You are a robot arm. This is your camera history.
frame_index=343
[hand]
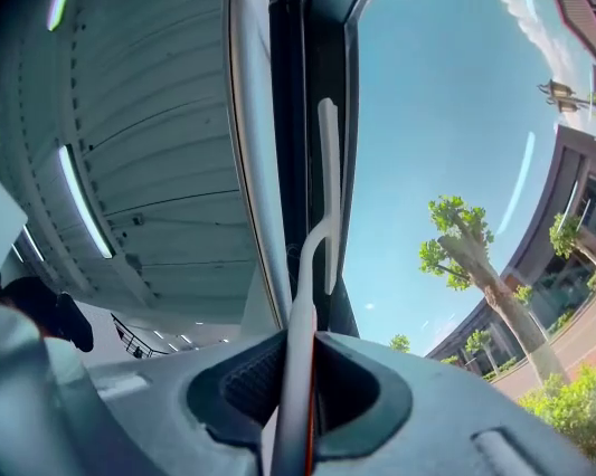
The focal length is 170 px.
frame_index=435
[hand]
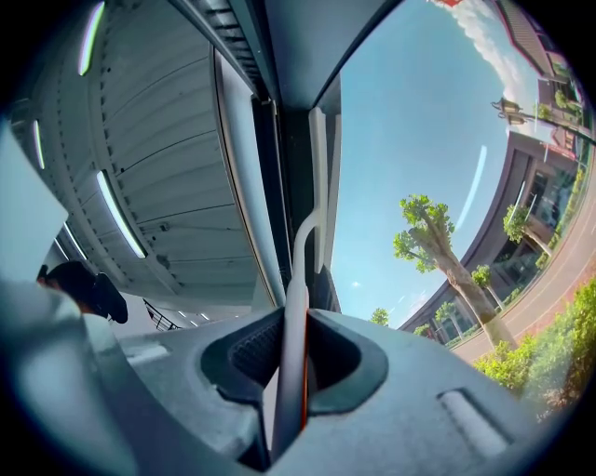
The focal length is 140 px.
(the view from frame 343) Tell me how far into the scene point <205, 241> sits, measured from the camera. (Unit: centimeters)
148.4 cm or so.
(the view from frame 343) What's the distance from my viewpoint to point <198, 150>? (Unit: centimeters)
Point <198, 150> sits about 107.9 cm away.
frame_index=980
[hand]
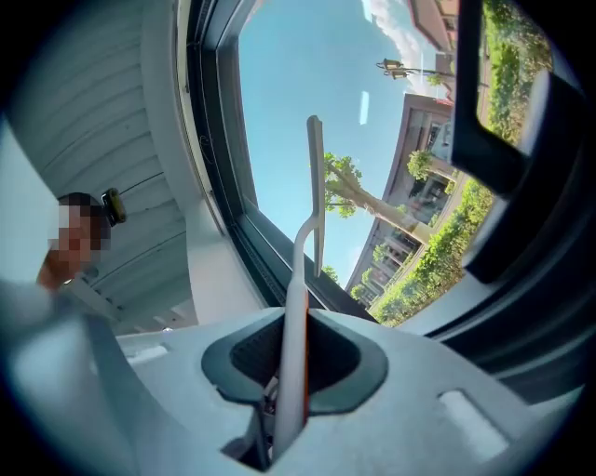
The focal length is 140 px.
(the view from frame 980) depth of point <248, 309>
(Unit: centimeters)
It's roughly 39.2 cm from the lens.
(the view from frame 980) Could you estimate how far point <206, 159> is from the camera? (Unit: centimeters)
It's about 42.6 cm away.
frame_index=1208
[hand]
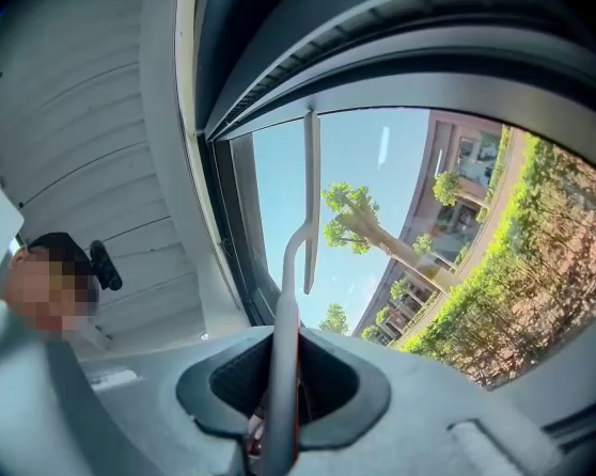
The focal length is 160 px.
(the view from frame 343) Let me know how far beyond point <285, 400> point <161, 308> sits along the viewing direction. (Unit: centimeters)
The gap is 198.3 cm.
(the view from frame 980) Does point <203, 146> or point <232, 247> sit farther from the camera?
Point <232, 247>, I'd say.
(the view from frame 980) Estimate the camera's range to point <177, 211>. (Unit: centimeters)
Approximately 119.7 cm.
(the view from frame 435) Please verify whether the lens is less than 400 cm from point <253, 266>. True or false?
True.
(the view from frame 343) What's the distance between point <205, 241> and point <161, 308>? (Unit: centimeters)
approx 168.2 cm
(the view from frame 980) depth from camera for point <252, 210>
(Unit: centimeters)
About 74.5 cm from the camera.
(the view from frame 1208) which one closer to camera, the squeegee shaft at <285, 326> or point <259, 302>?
The squeegee shaft at <285, 326> is closer.
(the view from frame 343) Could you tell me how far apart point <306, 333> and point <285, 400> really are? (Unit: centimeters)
I get 4.0 cm.
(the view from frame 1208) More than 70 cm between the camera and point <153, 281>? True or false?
True.
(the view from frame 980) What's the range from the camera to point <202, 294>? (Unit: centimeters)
Somewhere near 42.3 cm.
